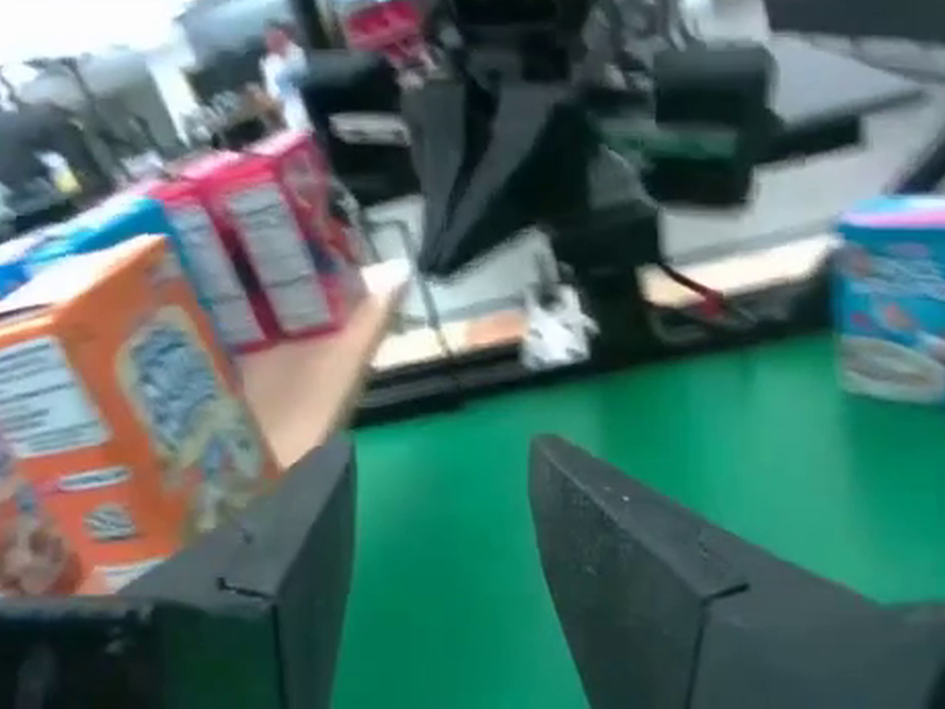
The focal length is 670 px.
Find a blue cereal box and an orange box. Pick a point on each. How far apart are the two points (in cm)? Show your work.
Blue cereal box: at (923, 253), depth ≈ 37.2 cm
Orange box: at (97, 368), depth ≈ 19.8 cm
Offset across the image ≈ 39.5 cm
Depth offset = 37.2 - 19.8 = 17.4 cm
Total distance = √(offset across the image² + depth offset²) = √(39.5² + 17.4²) = 43.2 cm
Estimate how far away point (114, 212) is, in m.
0.349
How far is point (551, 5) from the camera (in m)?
0.246
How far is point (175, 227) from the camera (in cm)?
41.8
